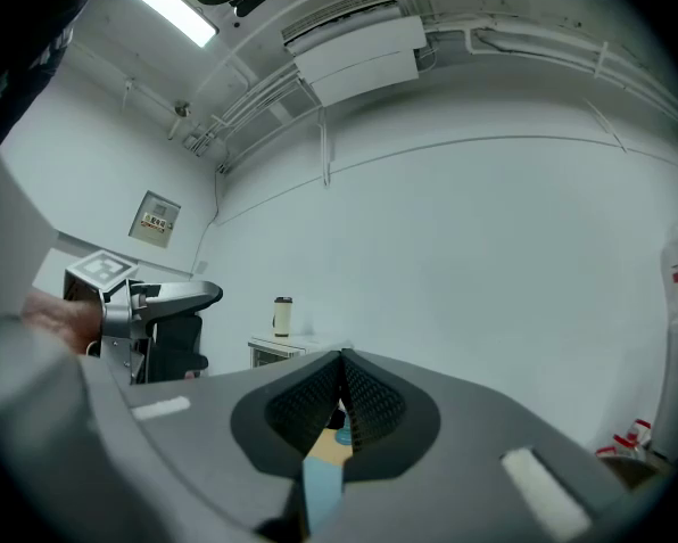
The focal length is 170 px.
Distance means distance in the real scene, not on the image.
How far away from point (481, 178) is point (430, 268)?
600 mm

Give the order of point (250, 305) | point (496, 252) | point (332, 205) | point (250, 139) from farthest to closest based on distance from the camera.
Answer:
point (250, 139), point (250, 305), point (332, 205), point (496, 252)

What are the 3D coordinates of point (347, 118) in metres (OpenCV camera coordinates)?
(0.079, -1.485, 1.344)

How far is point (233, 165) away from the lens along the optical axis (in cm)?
202.2

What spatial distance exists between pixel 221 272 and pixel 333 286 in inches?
51.82

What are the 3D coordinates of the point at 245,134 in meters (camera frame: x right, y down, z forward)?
(-1.231, -1.772, 1.723)

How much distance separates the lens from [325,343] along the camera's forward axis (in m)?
0.680

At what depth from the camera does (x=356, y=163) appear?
1096mm

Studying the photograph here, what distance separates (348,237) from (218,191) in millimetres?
2249

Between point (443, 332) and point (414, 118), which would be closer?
point (443, 332)

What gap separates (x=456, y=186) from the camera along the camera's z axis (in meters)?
0.756

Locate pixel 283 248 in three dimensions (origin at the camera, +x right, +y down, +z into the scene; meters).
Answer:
(-0.396, -0.163, 1.198)

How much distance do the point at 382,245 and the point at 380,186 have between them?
39.4 centimetres

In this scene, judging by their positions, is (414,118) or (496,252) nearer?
(496,252)

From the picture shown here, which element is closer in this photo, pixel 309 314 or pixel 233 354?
pixel 309 314

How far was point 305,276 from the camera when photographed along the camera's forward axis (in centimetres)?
104.9

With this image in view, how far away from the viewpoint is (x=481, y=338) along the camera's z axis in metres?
0.571

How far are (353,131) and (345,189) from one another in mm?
702

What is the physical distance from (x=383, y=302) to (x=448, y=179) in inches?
30.02

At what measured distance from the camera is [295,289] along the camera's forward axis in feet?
3.481

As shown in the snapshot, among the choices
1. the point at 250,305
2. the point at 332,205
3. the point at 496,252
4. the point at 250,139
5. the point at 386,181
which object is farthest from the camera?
the point at 250,139

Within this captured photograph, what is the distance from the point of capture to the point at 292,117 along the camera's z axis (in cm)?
158.2

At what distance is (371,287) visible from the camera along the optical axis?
2.781ft
